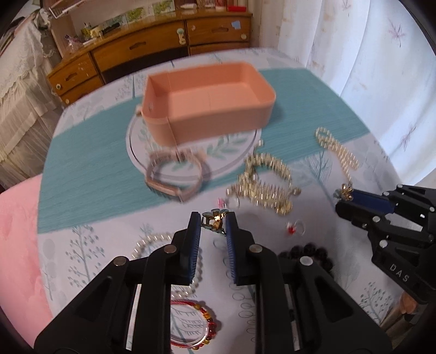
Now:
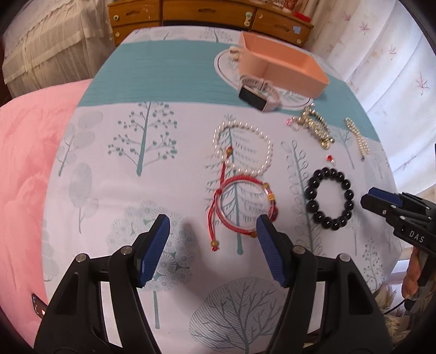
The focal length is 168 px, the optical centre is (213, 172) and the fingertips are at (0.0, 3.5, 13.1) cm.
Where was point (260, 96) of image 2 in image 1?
[166, 191]
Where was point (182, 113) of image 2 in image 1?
[104, 236]
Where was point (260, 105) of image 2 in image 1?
[175, 198]
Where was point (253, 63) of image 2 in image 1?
[157, 131]
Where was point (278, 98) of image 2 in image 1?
[203, 167]
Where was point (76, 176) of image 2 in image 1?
[62, 301]
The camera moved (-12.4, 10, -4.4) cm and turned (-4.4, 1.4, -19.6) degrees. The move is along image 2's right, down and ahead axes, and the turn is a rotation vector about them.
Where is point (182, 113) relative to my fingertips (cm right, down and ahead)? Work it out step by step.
In image 1: (104, 236)
Lens distortion: too large to triangulate
Estimated depth ≈ 22.1 cm
Right of the camera ≈ -4.3 cm
Down from the camera ≈ -8.2 cm
From the fingertips = (right, down, depth) - fingertips = (-4.3, -8.2, 22.1) - (0.0, 3.5, 13.1) = (-4.3, -11.7, 9.0) cm
Between the fingers? no
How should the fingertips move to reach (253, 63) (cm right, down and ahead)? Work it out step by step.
In image 1: (157, 131)
Lens distortion: too large to triangulate
Estimated depth ≈ 24.2 cm
Right of the camera ≈ 6.9 cm
Down from the camera ≈ -18.9 cm
From the fingertips = (right, down, depth) - fingertips = (6.9, -18.9, 24.2) - (0.0, 3.5, 13.1) = (6.9, -22.4, 11.1) cm
Between the fingers? no
